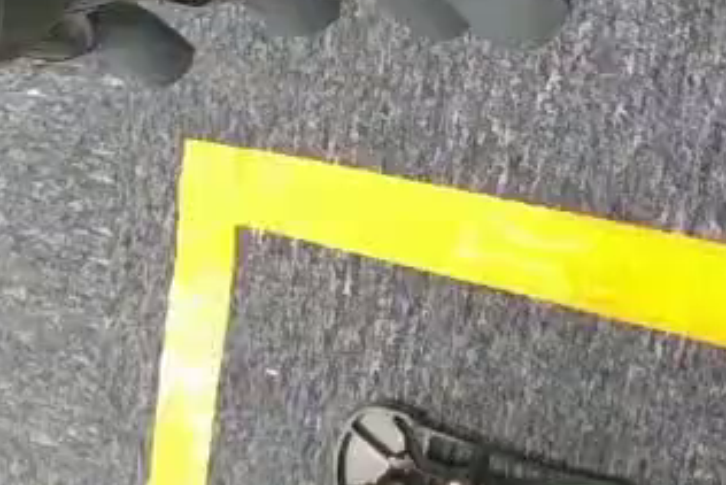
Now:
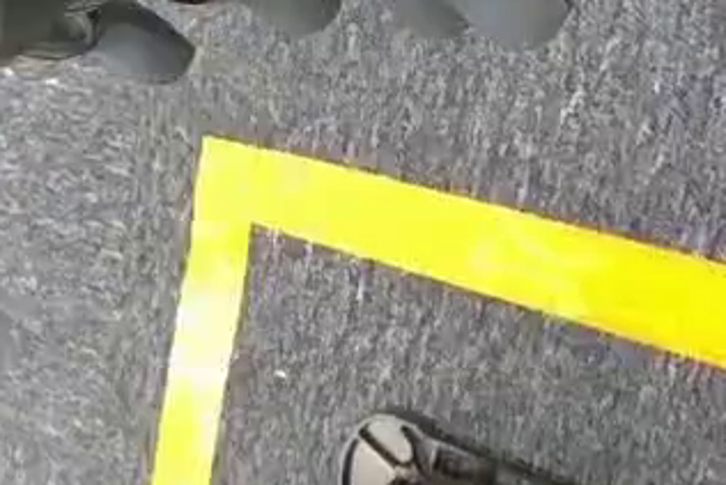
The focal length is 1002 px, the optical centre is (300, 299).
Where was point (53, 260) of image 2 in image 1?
[41, 271]
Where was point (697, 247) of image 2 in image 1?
[677, 224]
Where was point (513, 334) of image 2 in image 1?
[500, 320]
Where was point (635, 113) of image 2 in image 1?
[610, 95]
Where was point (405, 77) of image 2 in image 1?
[381, 70]
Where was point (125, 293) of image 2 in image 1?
[114, 299]
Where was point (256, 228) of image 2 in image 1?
[241, 228]
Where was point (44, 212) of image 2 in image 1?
[30, 223]
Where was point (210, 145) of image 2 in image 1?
[192, 148]
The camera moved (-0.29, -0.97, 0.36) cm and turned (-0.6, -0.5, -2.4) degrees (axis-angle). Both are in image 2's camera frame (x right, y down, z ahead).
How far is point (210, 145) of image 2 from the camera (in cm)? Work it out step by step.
Match in image 1: (192, 148)
Lens distortion: small
Corrected for the turn = (192, 148) rotated by (0.6, 0.5, 2.4) degrees = (207, 133)
Shift in y = 133 − 145 = -12 px
Pixels from centre = 133 − 299 = -166 px
Depth = (focal length × move down − pixels from centre × move ahead) / shift = (1002 × (-0.97) − (-166) × 0.36) / (-12) = (-971.94 − (-59.76)) / (-12) = -912.18 / (-12) = 76.0 cm
